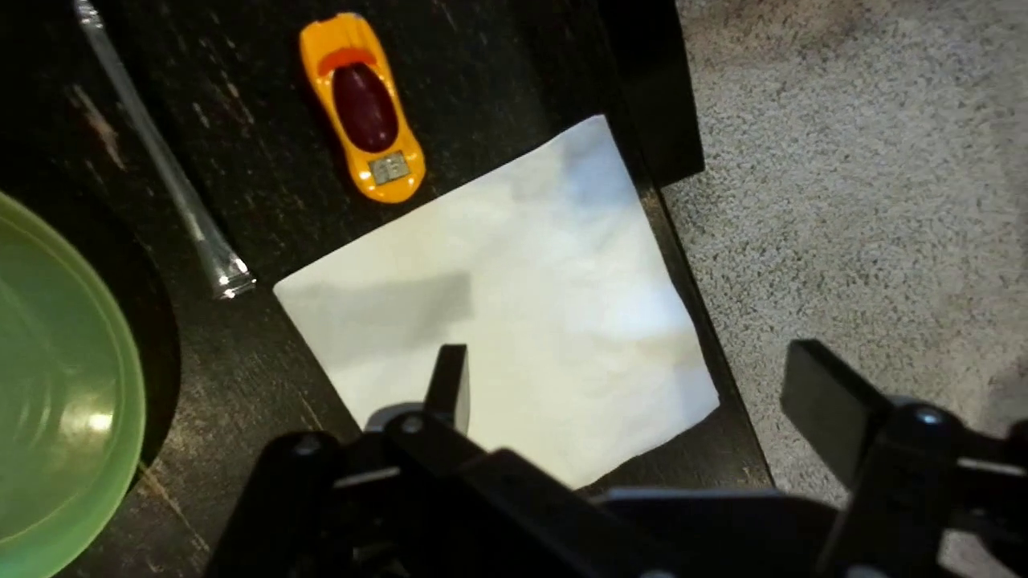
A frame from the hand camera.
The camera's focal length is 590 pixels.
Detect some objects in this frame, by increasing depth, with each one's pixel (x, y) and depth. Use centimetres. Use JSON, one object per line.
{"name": "yellow toy car", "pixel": [345, 64], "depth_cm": 22.7}
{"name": "green plastic bowl", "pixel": [72, 394], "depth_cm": 24.5}
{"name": "silver metal utensil", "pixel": [229, 276], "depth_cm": 24.8}
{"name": "white paper napkin", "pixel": [585, 359], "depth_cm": 29.1}

